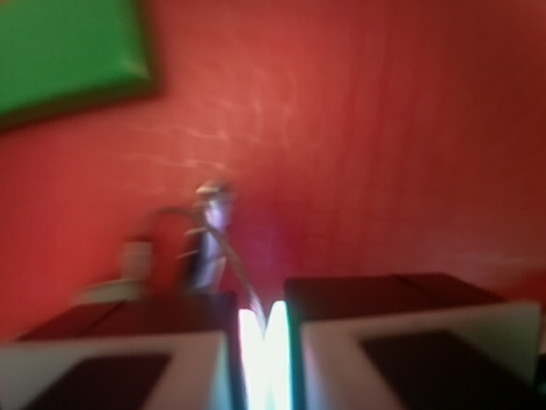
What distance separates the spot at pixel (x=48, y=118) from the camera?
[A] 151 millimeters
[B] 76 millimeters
[B] 76 millimeters
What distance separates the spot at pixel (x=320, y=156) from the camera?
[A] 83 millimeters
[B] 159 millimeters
[A] 83 millimeters
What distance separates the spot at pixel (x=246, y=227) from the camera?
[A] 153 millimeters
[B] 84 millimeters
[B] 84 millimeters
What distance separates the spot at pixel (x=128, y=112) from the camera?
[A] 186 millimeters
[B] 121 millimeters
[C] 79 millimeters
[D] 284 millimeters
[C] 79 millimeters
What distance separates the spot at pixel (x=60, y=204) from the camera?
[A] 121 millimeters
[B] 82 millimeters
[B] 82 millimeters
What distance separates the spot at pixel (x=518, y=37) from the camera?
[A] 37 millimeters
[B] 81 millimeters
[B] 81 millimeters
